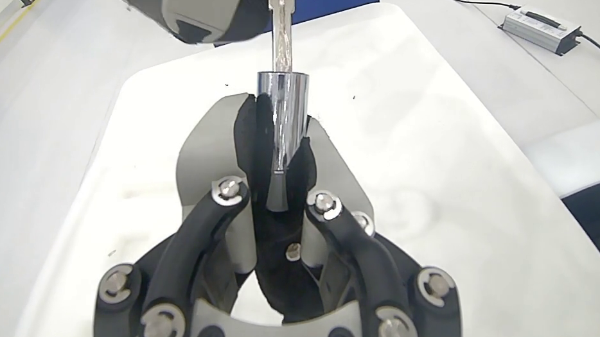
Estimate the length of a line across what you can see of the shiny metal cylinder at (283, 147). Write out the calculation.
Actual size ≈ 4.6 cm
Edges: (283, 72), (283, 210)
Apparent size = 210 − 72 = 138 px
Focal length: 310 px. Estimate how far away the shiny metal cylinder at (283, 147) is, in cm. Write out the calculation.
Depth = focal length × actual size ÷ apparent size = 310 × 4.6 ÷ 138 = 10.3 cm
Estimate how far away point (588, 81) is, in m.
1.085
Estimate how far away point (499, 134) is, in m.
0.367
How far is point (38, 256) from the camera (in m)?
1.173
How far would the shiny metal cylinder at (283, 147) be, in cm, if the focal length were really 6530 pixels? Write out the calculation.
Depth = focal length × actual size ÷ apparent size = 6530 × 4.6 ÷ 138 = 217.7 cm
